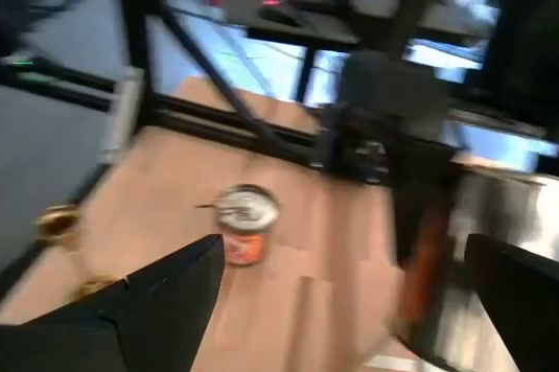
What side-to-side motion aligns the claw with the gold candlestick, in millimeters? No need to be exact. left by 227 millimeters
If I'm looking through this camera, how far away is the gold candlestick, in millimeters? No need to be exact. roughly 277 millimeters
